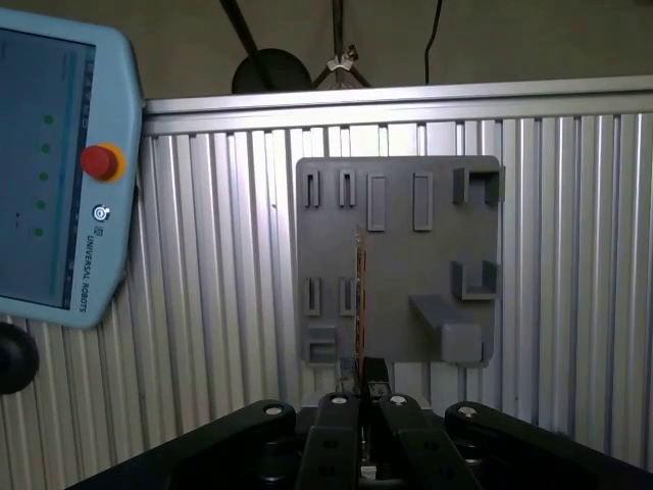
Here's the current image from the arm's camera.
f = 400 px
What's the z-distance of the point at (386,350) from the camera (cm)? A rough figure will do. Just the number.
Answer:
43
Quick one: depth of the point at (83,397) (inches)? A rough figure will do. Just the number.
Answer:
18
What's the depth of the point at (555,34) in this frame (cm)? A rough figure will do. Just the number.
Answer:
124
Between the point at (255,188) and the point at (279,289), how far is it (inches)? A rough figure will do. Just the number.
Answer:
4
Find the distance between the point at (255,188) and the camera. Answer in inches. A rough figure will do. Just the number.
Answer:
17
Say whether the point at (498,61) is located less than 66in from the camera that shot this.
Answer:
Yes.
